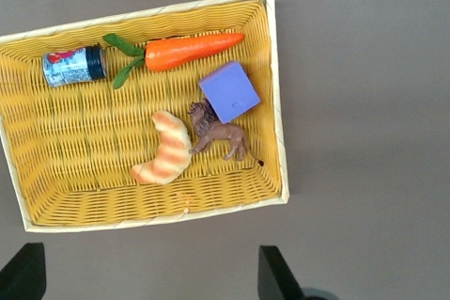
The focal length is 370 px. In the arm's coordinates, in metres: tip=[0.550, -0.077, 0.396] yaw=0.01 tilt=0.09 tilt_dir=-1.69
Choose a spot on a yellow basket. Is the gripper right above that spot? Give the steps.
Yellow basket: at (4, 138)
Spot straight below the gripper: (172, 107)
Error right in the image: about -0.235 m
Error up in the image: about -0.032 m
Image right, in the arm's axes = (cos(yaw), sin(yaw)) = (cos(0.01), sin(0.01)) = (1.000, 0.010)
Image up, in the arm's axes = (-sin(yaw), cos(yaw)) = (-0.010, 1.000)
Move = error right * image right + error up * image up = -0.235 * (1.000, 0.010) + (-0.032) * (-0.010, 1.000) = (-0.235, -0.034) m
Target = tip + move = (0.550, -0.077) + (-0.235, -0.034) = (0.315, -0.111) m
Distance to move = sqrt((-0.235)^2 + (-0.034)^2) = 0.237 m
Lined up (within 0.02 m)? 0.237 >= 0.02, so no
